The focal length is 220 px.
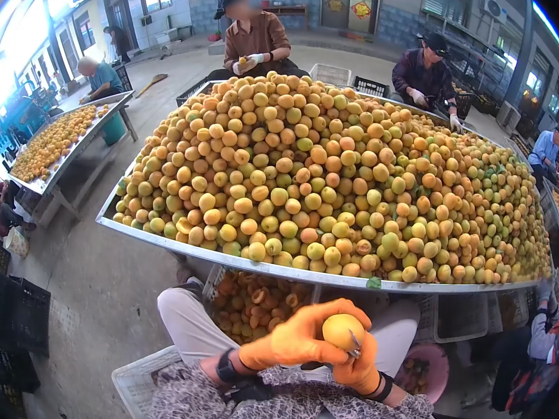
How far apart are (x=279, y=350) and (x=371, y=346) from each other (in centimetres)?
11.8

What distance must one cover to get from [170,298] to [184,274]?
439 millimetres

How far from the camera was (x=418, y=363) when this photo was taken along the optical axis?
0.593 m

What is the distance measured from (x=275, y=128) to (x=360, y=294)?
2.421 ft

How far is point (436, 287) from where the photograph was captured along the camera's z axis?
17.14 inches

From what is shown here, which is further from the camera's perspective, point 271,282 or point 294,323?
point 271,282

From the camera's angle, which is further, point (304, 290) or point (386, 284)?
point (304, 290)

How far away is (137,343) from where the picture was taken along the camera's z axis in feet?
2.285

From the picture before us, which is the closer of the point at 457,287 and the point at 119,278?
the point at 457,287

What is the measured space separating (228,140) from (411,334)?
2.404 ft

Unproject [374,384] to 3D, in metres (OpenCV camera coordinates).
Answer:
(0.151, 0.274, 0.232)

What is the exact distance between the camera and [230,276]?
735mm

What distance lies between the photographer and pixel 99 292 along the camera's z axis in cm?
78.0

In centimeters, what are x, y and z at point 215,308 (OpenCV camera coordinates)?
(-21.6, 33.9, 66.5)

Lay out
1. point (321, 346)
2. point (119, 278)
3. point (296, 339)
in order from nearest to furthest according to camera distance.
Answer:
point (321, 346) → point (296, 339) → point (119, 278)

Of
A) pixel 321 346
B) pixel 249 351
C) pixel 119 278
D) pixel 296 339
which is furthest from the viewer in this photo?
pixel 119 278

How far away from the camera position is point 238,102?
585 mm

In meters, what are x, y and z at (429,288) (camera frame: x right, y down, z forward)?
(0.395, 0.207, 0.441)

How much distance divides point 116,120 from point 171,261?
1.292 meters

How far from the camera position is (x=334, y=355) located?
0.169 m

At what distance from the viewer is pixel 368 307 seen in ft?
2.512

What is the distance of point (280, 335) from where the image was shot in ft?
0.752

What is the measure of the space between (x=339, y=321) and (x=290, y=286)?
0.565 m
